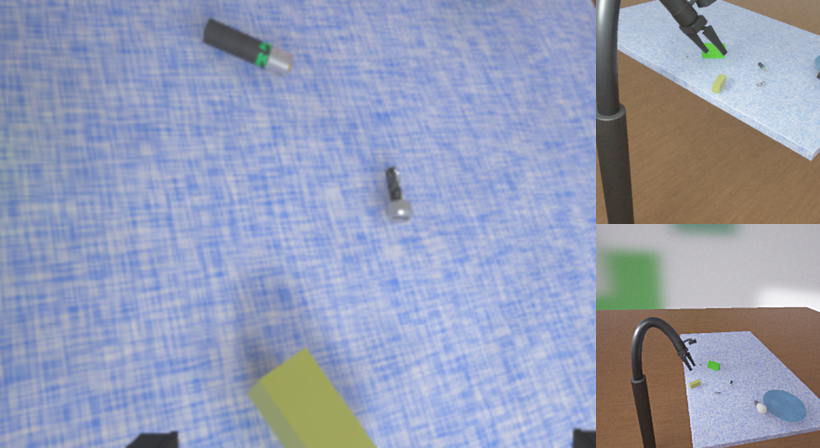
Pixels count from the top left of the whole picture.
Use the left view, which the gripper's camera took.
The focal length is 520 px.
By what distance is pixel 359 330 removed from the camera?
0.270 meters

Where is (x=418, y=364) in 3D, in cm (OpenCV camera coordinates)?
(6.5, 7.6, 26.9)

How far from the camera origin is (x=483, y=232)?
320 mm

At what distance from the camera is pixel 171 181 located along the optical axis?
0.283m

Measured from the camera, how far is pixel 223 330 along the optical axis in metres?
0.254

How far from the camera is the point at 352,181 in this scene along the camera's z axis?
31.2 centimetres

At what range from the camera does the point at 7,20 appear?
302 mm

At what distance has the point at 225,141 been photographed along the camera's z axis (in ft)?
0.991

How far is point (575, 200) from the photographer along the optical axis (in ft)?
1.166
